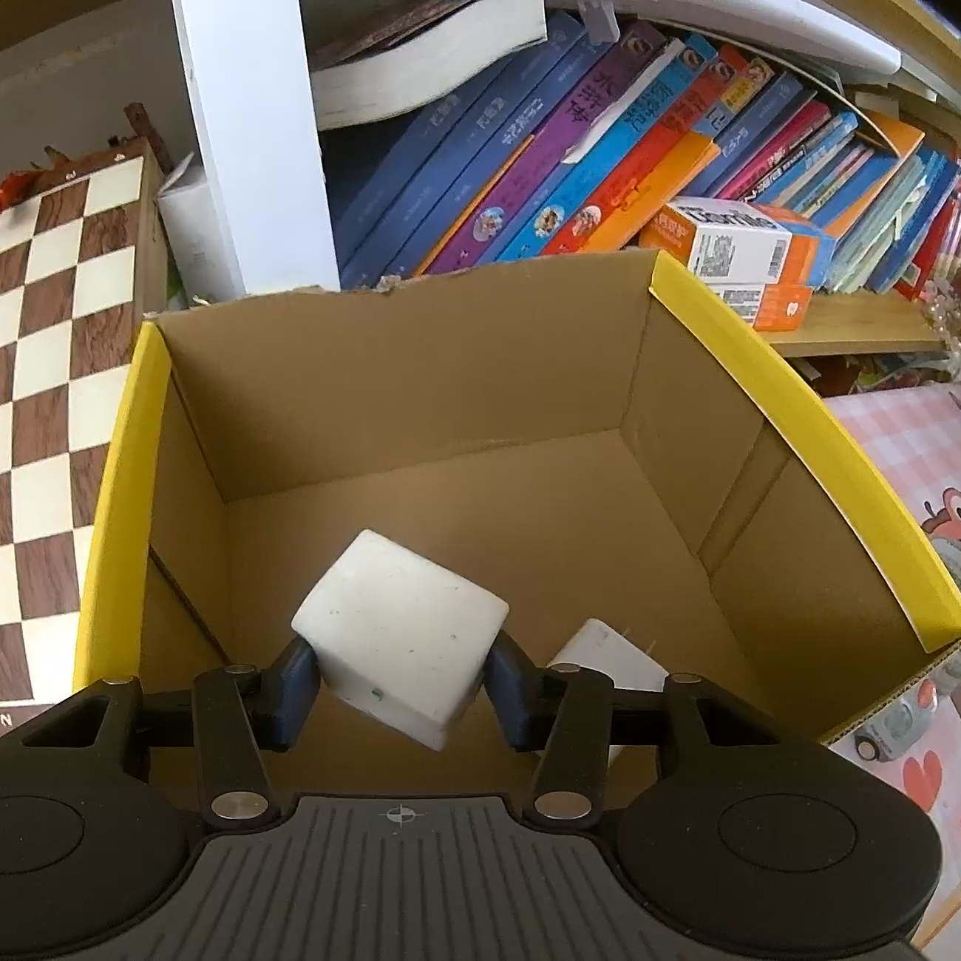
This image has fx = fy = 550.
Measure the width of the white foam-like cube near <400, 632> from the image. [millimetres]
48
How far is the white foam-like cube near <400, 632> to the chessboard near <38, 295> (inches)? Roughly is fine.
9
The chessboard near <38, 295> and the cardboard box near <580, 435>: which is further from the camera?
cardboard box
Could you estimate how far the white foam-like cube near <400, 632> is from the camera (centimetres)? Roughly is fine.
13
